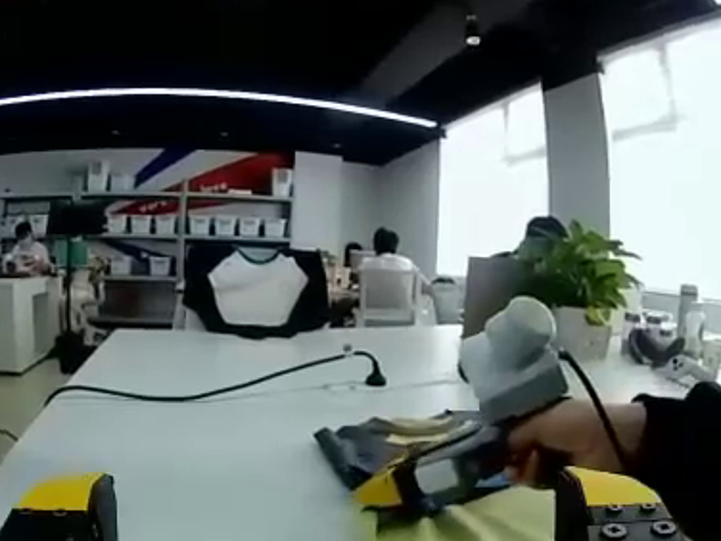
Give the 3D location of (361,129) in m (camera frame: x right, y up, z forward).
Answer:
(0.026, 1.887, 5.171)

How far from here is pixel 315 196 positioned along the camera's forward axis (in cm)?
556.3

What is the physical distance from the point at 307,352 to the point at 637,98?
288.2 centimetres

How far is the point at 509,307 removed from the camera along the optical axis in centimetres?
26.6

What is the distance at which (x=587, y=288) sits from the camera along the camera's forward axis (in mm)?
957

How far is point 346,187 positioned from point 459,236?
6.922ft

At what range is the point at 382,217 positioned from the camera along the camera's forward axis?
19.518 feet

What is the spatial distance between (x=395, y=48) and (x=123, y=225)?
3917mm

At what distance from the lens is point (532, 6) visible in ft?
7.10

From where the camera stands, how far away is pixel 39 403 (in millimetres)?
1921

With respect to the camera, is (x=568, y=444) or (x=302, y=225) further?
(x=302, y=225)

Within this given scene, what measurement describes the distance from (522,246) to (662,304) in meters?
1.72

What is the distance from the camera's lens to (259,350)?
920mm

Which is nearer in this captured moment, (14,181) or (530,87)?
(530,87)

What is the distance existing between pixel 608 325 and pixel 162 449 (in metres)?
1.07

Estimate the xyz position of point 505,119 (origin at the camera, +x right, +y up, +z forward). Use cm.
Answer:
(145.6, 152.1, 367.1)

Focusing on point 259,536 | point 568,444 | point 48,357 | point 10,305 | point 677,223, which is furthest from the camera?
point 48,357

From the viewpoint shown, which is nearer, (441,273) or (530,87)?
(530,87)

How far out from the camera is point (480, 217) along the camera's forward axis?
4.04 meters

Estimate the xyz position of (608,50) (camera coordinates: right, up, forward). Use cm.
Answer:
(190.2, 170.1, 230.8)

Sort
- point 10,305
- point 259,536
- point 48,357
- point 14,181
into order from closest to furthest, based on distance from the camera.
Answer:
point 259,536
point 10,305
point 48,357
point 14,181

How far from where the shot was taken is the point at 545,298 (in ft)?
3.45

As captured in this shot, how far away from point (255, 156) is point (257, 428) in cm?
544.5
